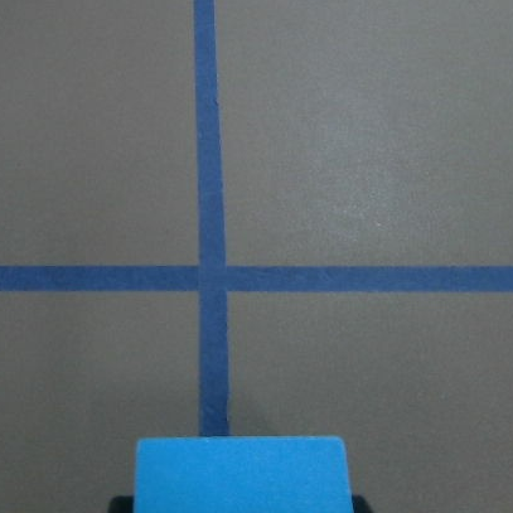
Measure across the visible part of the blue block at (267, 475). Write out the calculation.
Real size ~ 5.1 cm
Opposite edges: (136, 475), (347, 475)
Size in pixels = 347 - 136 = 211 px
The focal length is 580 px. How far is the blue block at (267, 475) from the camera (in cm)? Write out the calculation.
Depth = focal length * real size / size in pixels = 580 * 5.1 / 211 = 14.0 cm
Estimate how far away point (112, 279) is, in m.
0.214
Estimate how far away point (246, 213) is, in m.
0.227
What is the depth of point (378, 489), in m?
0.178
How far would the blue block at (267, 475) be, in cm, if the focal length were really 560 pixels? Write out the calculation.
Depth = focal length * real size / size in pixels = 560 * 5.1 / 211 = 13.5 cm
